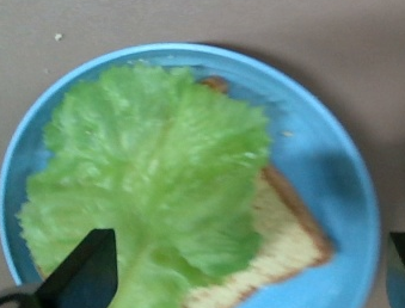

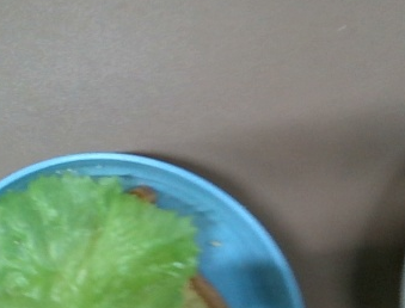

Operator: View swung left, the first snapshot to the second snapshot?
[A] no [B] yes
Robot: [A]
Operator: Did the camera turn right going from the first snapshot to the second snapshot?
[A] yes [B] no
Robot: [A]
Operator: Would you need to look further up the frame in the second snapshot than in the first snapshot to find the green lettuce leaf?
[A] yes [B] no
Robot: [B]
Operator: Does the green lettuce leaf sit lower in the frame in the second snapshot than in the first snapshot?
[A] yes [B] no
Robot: [A]
